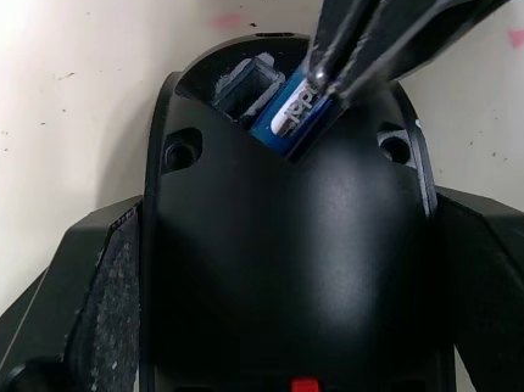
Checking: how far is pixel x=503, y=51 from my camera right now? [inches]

That's 4.8 inches.

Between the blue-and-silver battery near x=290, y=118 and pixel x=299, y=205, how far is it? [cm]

~1.6 centimetres

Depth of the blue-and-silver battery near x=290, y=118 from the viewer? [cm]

I'd estimate 8.9 centimetres.

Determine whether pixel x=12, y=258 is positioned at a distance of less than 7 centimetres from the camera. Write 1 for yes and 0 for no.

0

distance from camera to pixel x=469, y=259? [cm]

Maybe 8.1 centimetres.

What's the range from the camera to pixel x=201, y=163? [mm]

Looks like 88 millimetres.

